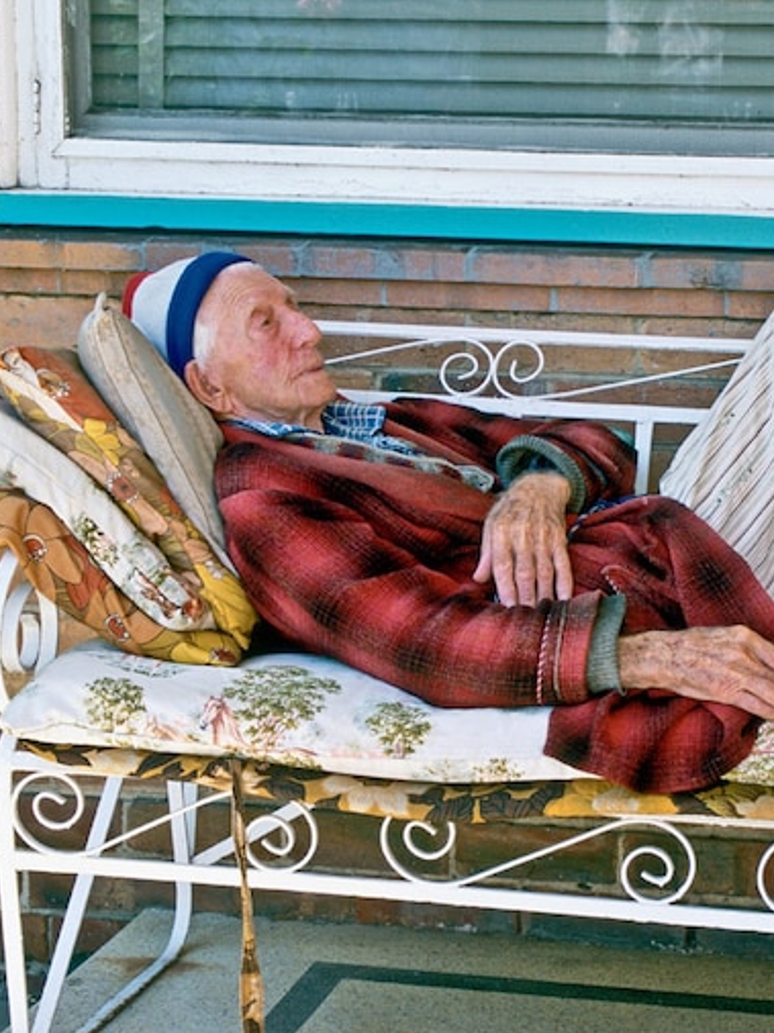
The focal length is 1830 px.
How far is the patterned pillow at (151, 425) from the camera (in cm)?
237.7
